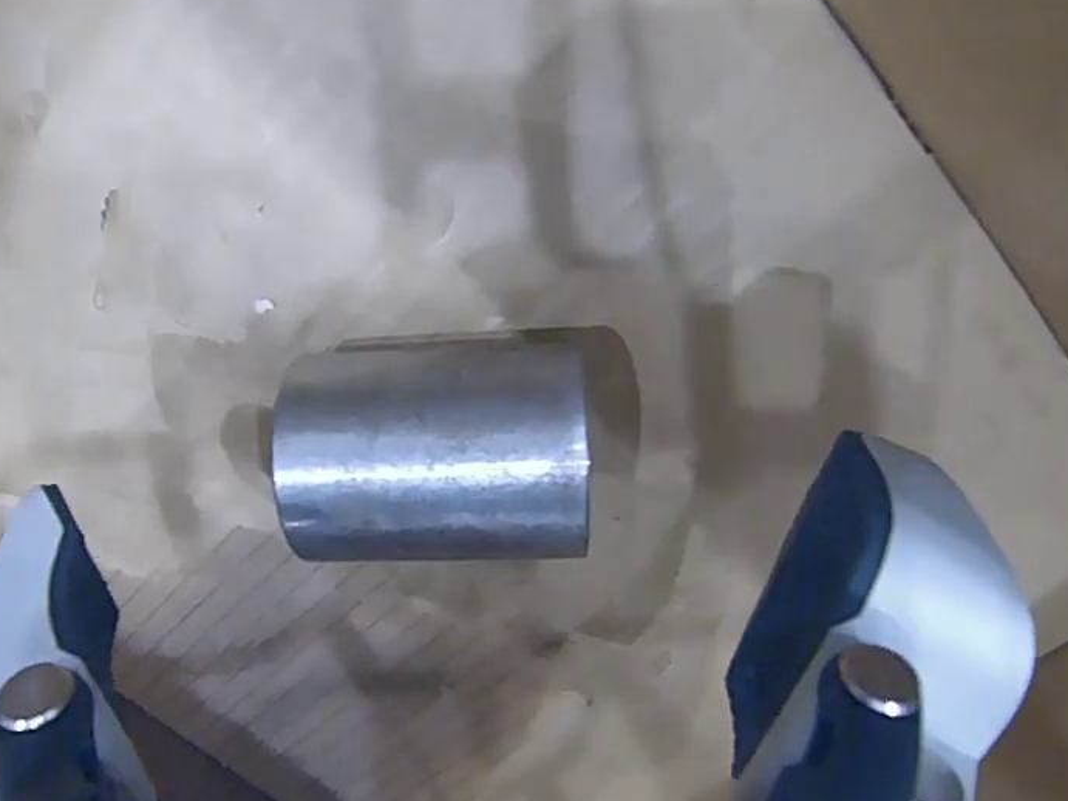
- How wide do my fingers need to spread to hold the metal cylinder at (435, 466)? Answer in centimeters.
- About 5.4 centimeters.
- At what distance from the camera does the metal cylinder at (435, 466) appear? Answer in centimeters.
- About 12.8 centimeters.
